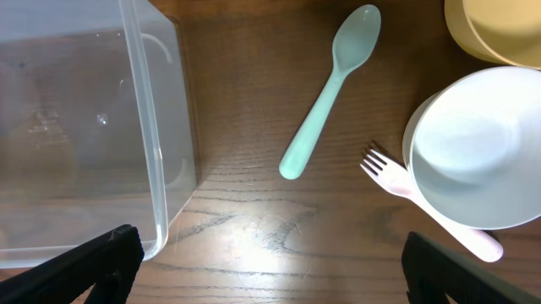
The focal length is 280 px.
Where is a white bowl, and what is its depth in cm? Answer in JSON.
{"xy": [472, 143], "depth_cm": 24.0}
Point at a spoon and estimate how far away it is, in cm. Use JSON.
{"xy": [356, 38], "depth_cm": 22.5}
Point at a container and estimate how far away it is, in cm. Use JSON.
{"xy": [98, 172], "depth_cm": 27.5}
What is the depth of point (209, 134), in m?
0.259
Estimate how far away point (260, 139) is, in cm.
25.6
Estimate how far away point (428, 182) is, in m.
0.244
